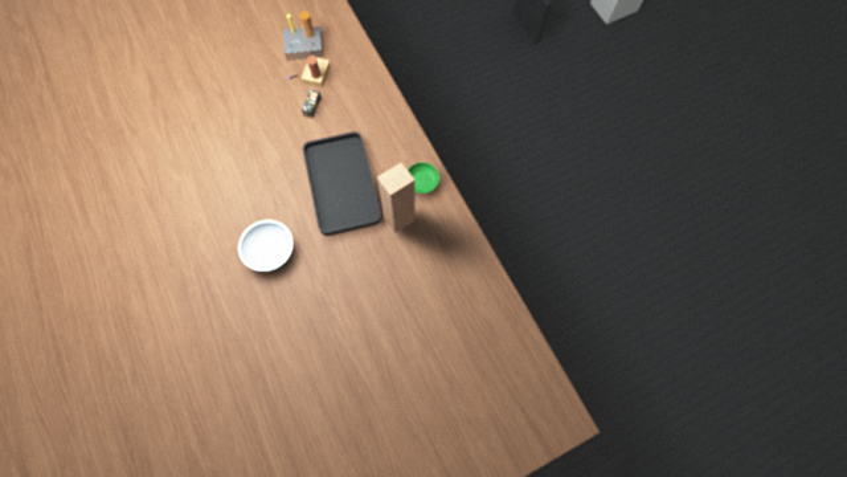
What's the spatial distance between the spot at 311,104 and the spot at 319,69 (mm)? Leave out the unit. 93
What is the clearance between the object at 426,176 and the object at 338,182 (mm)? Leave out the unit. 74
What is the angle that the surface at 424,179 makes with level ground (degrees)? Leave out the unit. 2
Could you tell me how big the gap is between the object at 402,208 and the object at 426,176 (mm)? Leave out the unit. 36
